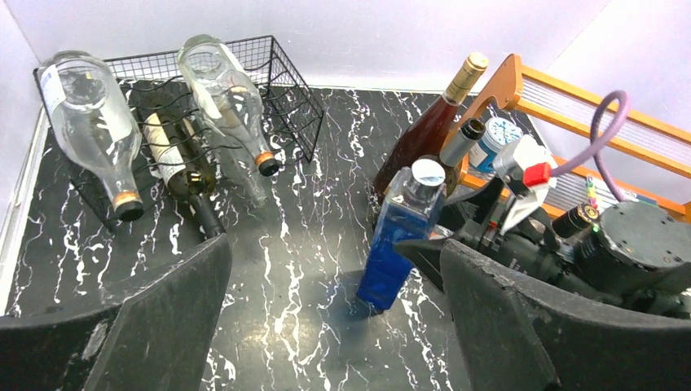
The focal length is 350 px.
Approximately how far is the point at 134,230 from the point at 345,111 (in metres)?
0.492

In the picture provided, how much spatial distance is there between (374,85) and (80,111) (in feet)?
2.050

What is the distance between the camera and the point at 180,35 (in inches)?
26.48

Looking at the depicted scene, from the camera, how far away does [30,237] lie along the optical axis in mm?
509

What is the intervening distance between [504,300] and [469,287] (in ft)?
0.080

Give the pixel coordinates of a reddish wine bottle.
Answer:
(424, 138)

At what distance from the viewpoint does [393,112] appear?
0.844 metres

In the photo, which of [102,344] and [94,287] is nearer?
[102,344]

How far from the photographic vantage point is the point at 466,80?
1.547ft

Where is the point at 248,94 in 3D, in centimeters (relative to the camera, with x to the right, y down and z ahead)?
(-13.6, -15.5, 52.3)

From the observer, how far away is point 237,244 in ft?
1.916

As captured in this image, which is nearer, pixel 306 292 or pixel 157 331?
pixel 157 331

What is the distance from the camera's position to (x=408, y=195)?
0.364 metres

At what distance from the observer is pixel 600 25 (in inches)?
32.81

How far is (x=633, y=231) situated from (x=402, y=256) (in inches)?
8.37

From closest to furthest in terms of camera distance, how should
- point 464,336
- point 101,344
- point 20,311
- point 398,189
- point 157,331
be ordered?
point 101,344 < point 157,331 < point 464,336 < point 398,189 < point 20,311

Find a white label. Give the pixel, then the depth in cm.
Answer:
(176,159), 53.9 cm

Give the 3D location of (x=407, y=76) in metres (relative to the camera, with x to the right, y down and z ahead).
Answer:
(0.174, -0.312, 0.892)

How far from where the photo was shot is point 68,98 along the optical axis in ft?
1.398
